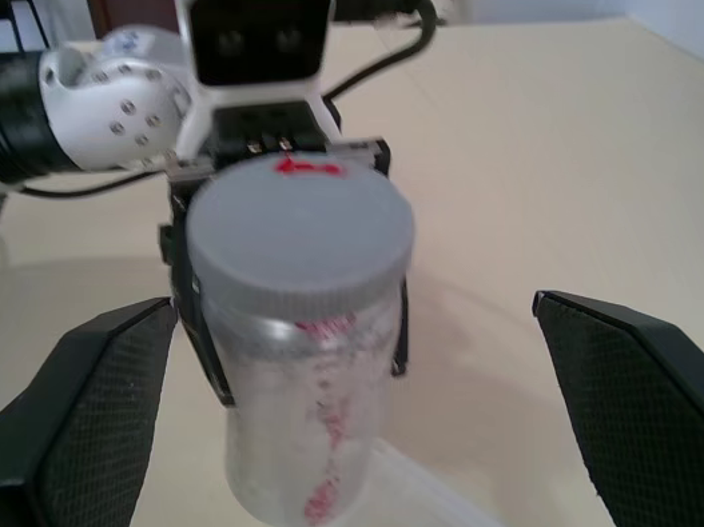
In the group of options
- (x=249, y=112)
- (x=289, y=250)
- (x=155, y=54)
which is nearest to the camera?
(x=289, y=250)

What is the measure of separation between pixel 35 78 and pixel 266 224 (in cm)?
18.5

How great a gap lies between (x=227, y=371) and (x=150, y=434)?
3.4 centimetres

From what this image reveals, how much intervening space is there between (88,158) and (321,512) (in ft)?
0.609

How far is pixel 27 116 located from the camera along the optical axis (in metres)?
0.223

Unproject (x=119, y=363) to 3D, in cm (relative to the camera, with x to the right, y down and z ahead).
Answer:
(-3.4, 1.4, 7.4)

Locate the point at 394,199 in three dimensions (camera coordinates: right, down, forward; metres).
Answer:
(0.009, -0.014, 0.113)

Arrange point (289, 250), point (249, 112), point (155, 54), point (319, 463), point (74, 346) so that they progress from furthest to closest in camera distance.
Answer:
point (155, 54) > point (249, 112) > point (319, 463) > point (289, 250) > point (74, 346)

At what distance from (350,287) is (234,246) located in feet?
0.077

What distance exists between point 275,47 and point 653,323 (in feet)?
0.423

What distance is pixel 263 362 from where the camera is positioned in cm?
10.9

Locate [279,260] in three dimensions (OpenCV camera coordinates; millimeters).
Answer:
(-13, -1, 97)

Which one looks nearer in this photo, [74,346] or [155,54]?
[74,346]

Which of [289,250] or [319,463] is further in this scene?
[319,463]

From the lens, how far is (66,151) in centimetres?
23.2

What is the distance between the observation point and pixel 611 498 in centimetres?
8.2

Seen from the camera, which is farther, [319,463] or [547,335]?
[319,463]

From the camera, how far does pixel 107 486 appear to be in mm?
68

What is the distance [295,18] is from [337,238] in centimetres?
8.3

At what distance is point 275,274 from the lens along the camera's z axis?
0.095 meters

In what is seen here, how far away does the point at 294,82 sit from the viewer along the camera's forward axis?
6.94 inches

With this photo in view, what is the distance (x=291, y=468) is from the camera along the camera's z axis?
0.452ft

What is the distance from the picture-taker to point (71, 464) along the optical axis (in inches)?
2.35
